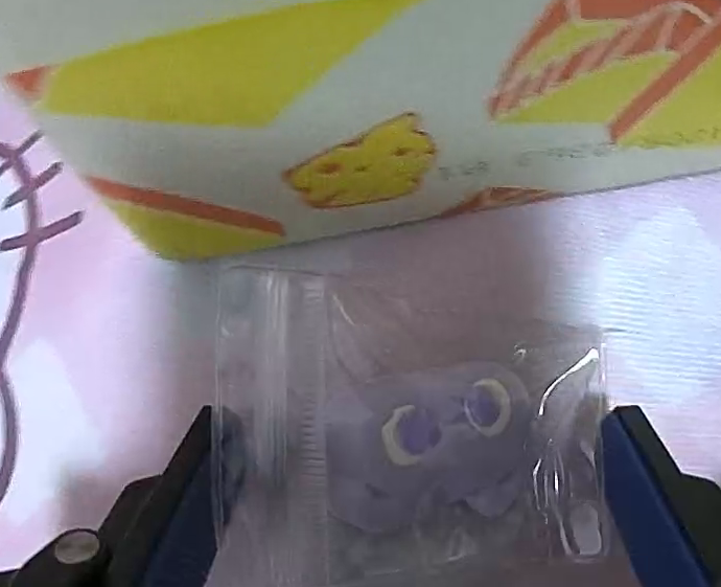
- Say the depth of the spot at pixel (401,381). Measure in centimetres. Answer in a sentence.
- The distance from the camera to the spot at pixel (401,381) is 11.0 centimetres.
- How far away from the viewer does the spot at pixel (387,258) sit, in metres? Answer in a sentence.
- Seen from the camera, the spot at pixel (387,258) lies at a depth of 0.120 metres.
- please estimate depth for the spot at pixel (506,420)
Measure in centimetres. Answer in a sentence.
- From the viewpoint of this photo, the spot at pixel (506,420) is 10.7 centimetres away.
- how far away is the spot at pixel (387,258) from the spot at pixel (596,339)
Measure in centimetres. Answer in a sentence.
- Between the spot at pixel (596,339) and the spot at pixel (387,258), the distance is 4.2 centimetres.
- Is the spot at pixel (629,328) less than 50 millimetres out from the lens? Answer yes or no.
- no
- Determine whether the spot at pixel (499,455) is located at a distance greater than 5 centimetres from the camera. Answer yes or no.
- yes
